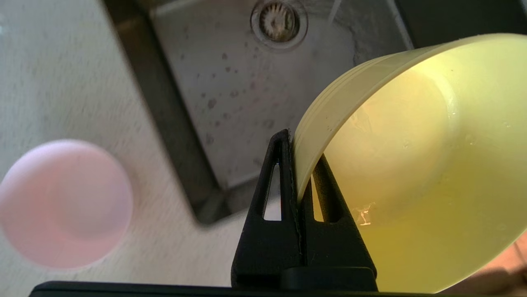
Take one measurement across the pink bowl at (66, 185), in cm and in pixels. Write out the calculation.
Physical span ~ 12.1 cm
Opposite edges: (66, 140), (66, 269)
Span in the image = 269 - 140 = 129 px
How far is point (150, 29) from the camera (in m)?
0.511
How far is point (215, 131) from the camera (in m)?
0.523
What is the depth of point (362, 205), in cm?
18.5
